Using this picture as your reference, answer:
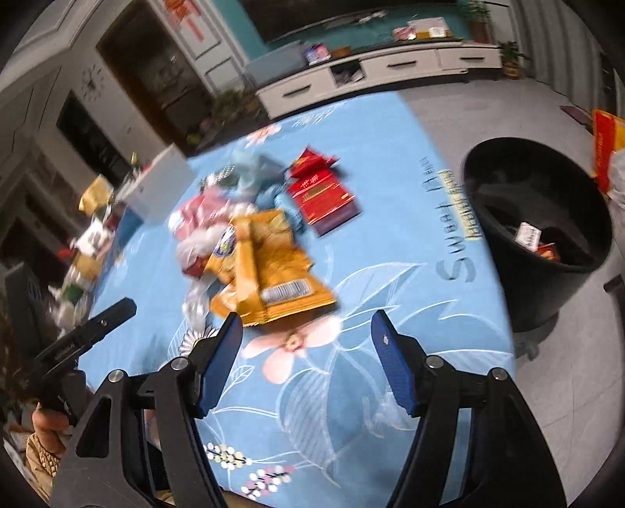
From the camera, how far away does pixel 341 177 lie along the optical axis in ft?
1.025

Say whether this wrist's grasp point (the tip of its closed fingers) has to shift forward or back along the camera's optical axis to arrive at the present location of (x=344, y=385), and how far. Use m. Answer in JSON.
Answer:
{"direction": "forward", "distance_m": 0.034}

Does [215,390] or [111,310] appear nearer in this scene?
[215,390]

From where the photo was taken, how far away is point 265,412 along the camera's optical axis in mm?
171

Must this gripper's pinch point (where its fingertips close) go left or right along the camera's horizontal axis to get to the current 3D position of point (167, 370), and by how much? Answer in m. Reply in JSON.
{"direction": "left", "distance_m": 0.052}

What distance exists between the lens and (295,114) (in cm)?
172.5

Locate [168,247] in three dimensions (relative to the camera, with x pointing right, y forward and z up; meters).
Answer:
(-0.277, 0.415, 0.013)

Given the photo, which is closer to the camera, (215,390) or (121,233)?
(215,390)

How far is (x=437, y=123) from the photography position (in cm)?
101.4

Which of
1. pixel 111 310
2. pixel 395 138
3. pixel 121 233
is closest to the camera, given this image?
pixel 111 310

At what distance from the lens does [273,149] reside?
46.8 cm

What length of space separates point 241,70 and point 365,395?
2353 millimetres

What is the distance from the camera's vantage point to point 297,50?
131.3 cm

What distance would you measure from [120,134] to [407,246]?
137.03 inches

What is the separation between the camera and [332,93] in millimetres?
1522

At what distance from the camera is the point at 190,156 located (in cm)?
264.1

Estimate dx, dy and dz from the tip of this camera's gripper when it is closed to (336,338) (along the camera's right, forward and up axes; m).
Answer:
(0.021, 0.060, -0.033)

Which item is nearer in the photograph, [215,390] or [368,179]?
[215,390]

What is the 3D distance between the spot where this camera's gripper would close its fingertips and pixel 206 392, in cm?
7.2

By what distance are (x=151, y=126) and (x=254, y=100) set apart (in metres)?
1.462

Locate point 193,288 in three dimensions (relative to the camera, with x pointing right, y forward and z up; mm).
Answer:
(-137, 259, -40)

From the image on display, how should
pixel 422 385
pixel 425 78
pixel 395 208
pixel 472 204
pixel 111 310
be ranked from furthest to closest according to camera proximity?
pixel 425 78 > pixel 395 208 > pixel 472 204 > pixel 111 310 > pixel 422 385

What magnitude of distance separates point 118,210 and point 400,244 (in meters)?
0.880

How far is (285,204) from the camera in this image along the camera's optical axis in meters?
0.286

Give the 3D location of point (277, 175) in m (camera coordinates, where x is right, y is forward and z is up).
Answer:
(-0.042, 0.306, 0.104)

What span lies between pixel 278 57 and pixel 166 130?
5.883 ft

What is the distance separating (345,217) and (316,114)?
380 millimetres
